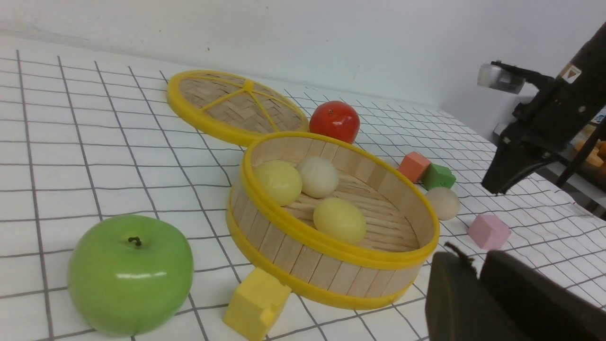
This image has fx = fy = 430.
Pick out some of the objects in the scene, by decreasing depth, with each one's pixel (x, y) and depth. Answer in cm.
orange block: [413, 165], 68.5 cm
green block: [435, 175], 66.8 cm
red tomato: [337, 120], 63.1 cm
round bamboo steamer basket: [236, 109], 60.6 cm
pink block: [488, 231], 57.4 cm
round bamboo steamer basket: [403, 229], 47.9 cm
yellow block: [256, 304], 31.4 cm
green apple: [129, 275], 26.2 cm

